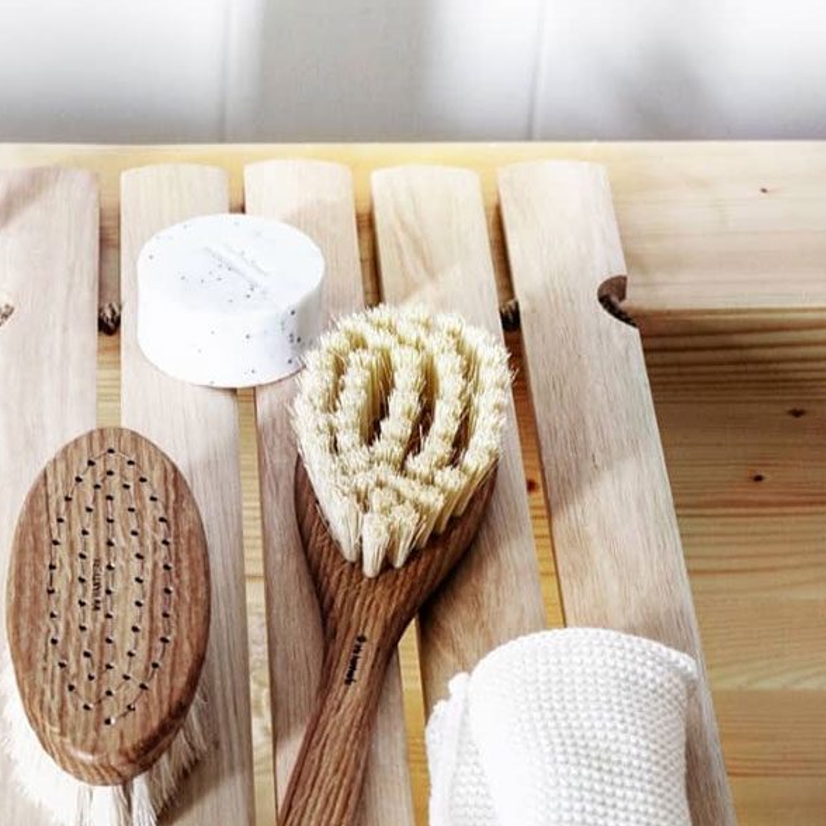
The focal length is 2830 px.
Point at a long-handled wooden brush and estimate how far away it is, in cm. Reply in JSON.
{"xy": [370, 587], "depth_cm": 102.3}
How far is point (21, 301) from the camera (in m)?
1.160
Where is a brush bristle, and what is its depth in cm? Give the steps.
Position in the image: (398, 427)
Edges: (364, 571), (429, 312)
Size in the image = √((429 − 364)² + (571 − 312)²) = 267 px
Actual size ≈ 9.8 cm
Distance from the camera = focal length × actual size ÷ size in the image = 2830 × 9.8 ÷ 267 = 103.9 cm
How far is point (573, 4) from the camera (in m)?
1.351
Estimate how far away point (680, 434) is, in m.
1.213
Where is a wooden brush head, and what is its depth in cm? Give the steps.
Position in the image: (108, 604)
Edges: (103, 781), (111, 427)
Size in the image = √((111 − 103)² + (781 − 427)²) = 354 px
Actual size ≈ 12.1 cm
Distance from the camera = focal length × actual size ÷ size in the image = 2830 × 12.1 ÷ 354 = 96.7 cm
